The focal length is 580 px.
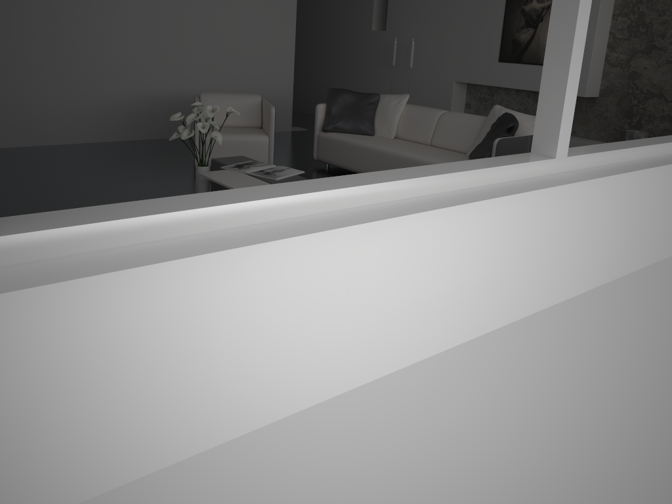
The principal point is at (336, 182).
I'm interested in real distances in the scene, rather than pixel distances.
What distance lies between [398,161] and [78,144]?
3.70m

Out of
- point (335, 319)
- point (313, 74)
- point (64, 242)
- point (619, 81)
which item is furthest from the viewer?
point (313, 74)

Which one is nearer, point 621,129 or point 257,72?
point 621,129

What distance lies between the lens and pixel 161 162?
5.88m

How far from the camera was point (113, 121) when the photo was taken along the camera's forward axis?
22.1ft

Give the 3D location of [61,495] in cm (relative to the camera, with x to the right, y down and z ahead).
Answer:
(-76, 87, 160)

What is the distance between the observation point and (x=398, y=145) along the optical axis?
18.0 feet

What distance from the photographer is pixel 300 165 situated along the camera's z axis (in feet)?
20.1

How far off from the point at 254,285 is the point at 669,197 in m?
3.09

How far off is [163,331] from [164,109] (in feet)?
19.0

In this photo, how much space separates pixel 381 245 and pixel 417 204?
53 cm

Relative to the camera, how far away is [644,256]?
12.2 feet

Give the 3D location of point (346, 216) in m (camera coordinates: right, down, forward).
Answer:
(0.03, 0.09, 1.52)

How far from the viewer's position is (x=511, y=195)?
8.64 ft

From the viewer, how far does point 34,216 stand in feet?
3.90

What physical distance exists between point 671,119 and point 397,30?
390 centimetres

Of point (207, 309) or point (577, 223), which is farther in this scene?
point (577, 223)

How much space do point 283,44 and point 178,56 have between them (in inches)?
60.2

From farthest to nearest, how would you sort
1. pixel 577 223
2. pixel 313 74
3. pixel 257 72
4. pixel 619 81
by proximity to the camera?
pixel 313 74
pixel 257 72
pixel 619 81
pixel 577 223

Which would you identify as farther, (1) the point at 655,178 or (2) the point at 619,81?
(2) the point at 619,81

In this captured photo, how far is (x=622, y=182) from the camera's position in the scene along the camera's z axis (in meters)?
3.29

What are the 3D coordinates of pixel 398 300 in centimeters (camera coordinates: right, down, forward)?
(25, 47, 230)

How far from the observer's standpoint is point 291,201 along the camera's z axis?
4.81 ft
